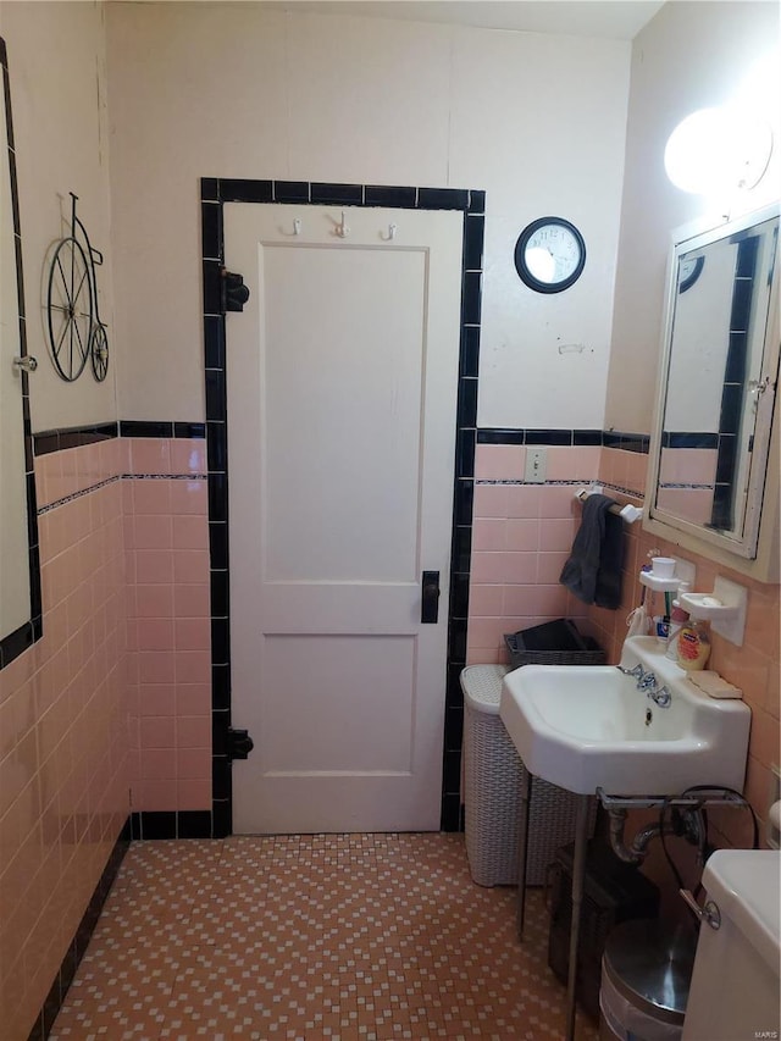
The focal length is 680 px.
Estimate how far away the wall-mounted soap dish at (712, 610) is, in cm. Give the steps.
Opposite edges: (724, 578), (724, 639)
Actual size ≈ 13.3 cm
Apparent size = 639 − 578 = 61 px
Distance from the camera = focal length × actual size / apparent size = 680 × 13.3 / 61 = 148.3 cm
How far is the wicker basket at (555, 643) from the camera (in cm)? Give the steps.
Opposite edges: (505, 652), (603, 647)
Actual size ≈ 32.0 cm
Apparent size = √((603 − 505)² + (652 − 647)²) = 98 px
Distance from the camera = focal length × actual size / apparent size = 680 × 32.0 / 98 = 222.0 cm
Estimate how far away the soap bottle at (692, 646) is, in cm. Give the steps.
Opposite edges: (690, 620), (690, 671)
Actual size ≈ 11.9 cm
Apparent size = 671 − 620 = 51 px
Distance from the camera = focal length × actual size / apparent size = 680 × 11.9 / 51 = 158.7 cm
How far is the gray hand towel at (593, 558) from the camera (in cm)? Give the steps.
Opposite edges: (609, 497), (585, 604)
Actual size ≈ 33.3 cm
Apparent size = √((609 − 585)² + (604 − 497)²) = 110 px
Distance from the camera = focal length × actual size / apparent size = 680 × 33.3 / 110 = 205.9 cm
